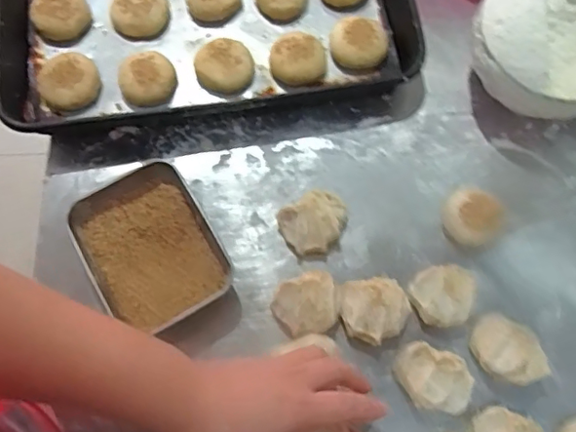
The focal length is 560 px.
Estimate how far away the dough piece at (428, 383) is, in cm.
46.4
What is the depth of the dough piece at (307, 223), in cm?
50.7
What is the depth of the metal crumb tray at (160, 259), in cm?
49.5
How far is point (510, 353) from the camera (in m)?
0.450
